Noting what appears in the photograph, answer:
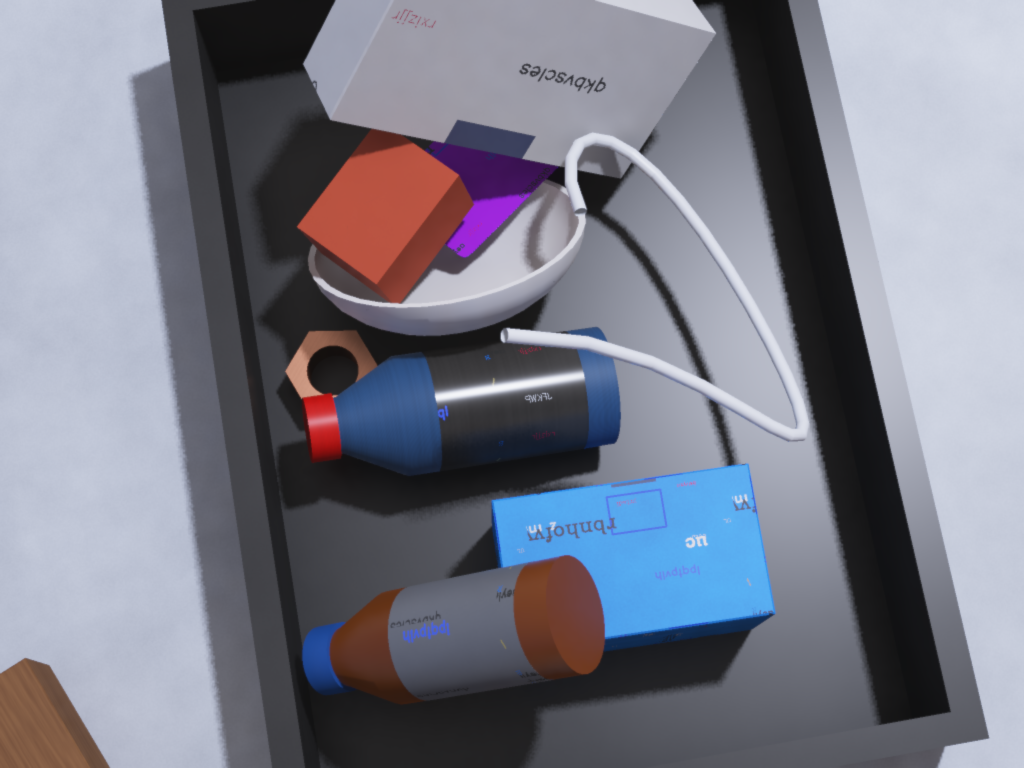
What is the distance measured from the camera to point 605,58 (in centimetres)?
80.1

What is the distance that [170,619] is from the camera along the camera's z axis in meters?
0.845

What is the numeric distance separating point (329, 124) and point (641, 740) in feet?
1.104

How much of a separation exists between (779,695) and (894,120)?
29.3 cm

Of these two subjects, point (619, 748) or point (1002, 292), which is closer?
point (619, 748)

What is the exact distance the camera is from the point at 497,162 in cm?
86.6

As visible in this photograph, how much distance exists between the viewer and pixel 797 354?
0.873 m

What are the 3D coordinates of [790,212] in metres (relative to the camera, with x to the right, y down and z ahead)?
(0.137, -0.085, 0.890)

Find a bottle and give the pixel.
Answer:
(464,635)

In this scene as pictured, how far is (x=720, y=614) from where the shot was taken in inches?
30.35

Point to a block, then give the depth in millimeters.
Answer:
[387,213], 793 millimeters

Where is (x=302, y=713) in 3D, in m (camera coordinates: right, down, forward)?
(-0.091, 0.144, 0.786)

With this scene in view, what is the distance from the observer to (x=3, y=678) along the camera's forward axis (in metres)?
0.793

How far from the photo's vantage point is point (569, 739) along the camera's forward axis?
0.831 m

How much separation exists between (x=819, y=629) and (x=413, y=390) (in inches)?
8.77

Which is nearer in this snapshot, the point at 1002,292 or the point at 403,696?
the point at 403,696

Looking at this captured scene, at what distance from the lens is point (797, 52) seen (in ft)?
2.745

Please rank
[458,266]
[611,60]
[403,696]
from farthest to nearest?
[458,266] > [611,60] > [403,696]

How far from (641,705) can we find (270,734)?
0.585 feet
